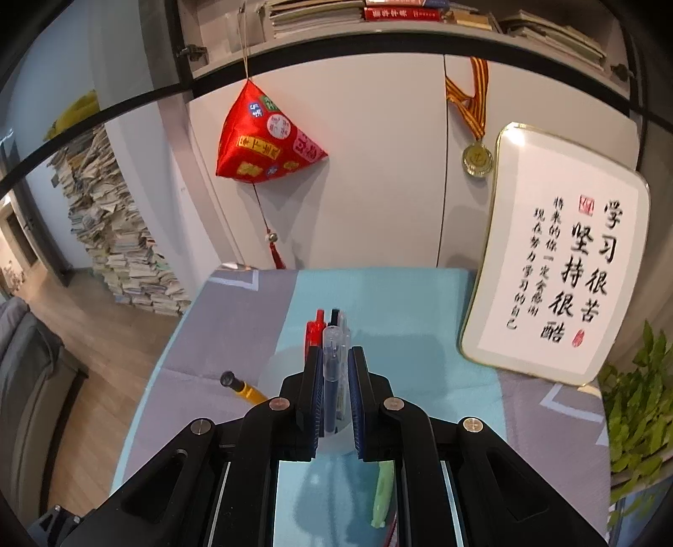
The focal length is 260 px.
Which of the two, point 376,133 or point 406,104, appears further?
point 376,133

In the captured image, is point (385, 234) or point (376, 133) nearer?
point (376, 133)

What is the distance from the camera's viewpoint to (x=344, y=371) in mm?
130

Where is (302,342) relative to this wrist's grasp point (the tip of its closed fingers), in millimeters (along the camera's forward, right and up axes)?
(172, -39, -28)

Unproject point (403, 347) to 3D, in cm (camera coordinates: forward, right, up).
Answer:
(27.7, 7.6, -6.7)

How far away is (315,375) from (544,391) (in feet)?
0.89

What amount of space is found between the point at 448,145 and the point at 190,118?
0.54 metres

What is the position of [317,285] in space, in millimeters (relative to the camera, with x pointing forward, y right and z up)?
(367, -24, 2)

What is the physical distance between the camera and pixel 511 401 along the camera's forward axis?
204 mm

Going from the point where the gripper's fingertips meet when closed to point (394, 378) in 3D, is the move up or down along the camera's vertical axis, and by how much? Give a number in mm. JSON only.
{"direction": "down", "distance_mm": 58}

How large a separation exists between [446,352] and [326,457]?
0.17 metres

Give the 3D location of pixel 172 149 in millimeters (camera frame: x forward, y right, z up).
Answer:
(420, -348, 296)

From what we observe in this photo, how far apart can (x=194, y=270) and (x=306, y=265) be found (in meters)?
0.34

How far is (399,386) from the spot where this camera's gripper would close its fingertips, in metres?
0.15

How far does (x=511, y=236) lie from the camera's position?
192 millimetres

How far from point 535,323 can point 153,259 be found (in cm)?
113.9

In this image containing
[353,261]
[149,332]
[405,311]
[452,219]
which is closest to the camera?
[405,311]

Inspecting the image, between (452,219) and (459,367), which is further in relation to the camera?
(452,219)

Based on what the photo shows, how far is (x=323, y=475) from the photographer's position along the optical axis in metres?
0.19

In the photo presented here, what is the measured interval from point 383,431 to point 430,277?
306 mm

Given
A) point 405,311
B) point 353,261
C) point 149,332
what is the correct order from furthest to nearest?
point 149,332 → point 353,261 → point 405,311

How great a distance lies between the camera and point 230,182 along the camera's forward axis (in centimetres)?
53.2

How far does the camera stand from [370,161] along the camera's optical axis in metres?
0.45

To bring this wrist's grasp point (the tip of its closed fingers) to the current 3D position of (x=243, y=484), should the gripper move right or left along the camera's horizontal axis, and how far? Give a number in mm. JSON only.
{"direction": "left", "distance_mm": 22}

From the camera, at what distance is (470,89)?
11.87 inches

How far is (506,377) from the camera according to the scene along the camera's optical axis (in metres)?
0.22

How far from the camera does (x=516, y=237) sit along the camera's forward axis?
0.623 feet
